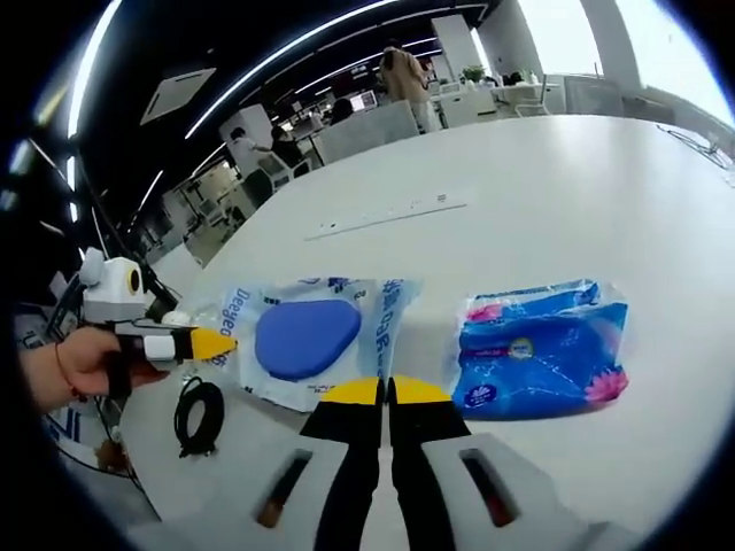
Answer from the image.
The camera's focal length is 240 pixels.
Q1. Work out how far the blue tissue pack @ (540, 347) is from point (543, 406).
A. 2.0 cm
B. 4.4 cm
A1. B

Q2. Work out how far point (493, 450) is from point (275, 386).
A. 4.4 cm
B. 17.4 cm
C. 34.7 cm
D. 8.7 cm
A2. B

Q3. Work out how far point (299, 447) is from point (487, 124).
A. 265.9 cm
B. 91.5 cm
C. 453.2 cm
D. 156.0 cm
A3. B

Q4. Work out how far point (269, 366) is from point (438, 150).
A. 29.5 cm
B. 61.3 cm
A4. B

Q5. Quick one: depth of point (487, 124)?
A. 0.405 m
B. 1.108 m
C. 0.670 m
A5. C

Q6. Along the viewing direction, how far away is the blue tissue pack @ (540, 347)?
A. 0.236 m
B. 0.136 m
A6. B

